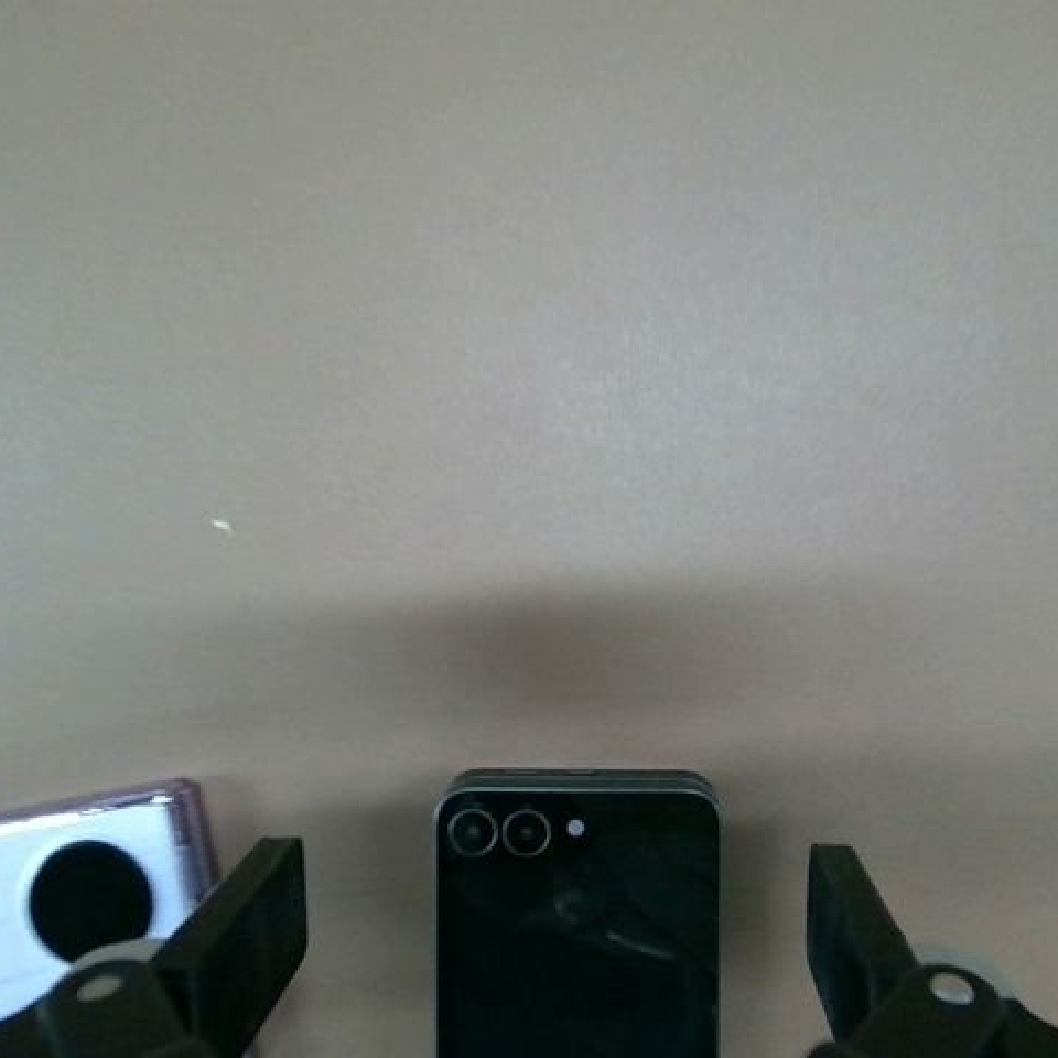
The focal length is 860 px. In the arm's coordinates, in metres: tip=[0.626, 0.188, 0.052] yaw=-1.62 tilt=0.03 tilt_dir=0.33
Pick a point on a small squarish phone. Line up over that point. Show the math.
Small squarish phone: pixel (574, 876)
Spot straight below the gripper: (574, 777)
Error right in the picture ≈ -0.001 m
Error up in the picture ≈ -0.024 m
Picture right, in the arm's axes = (cos(yaw), sin(yaw)) = (cos(-1.62), sin(-1.62)) = (-0.049, -0.999)
Picture up, in the arm's axes = (-sin(yaw), cos(yaw)) = (0.999, -0.049)
Move = error right × picture right + error up × picture up = -0.001 × (-0.049, -0.999) + (-0.024) × (0.999, -0.049) = (-0.024, 0.002) m
New position = tip + move = (0.626, 0.188) + (-0.024, 0.002) = (0.602, 0.190) m
Length of the move = √((-0.024)² + 0.002²) = 0.024 m
Lined up to begin with (within 0.02 m)? 0.024 ≥ 0.02, so no
